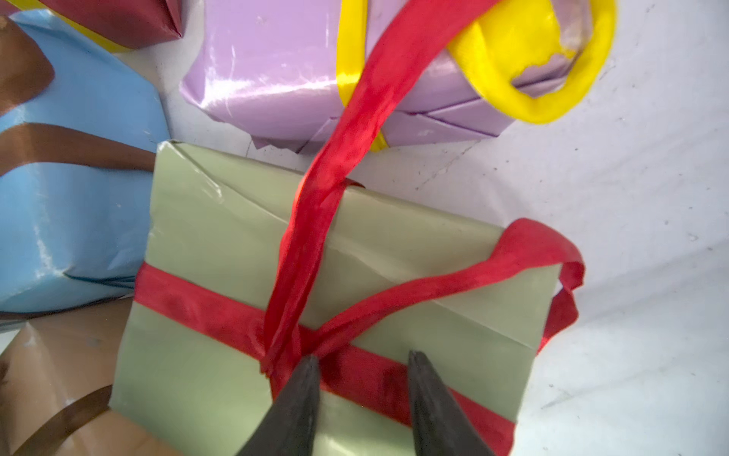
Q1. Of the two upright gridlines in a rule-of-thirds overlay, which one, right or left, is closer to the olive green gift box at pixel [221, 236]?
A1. left

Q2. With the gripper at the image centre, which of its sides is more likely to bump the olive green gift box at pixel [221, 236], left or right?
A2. left

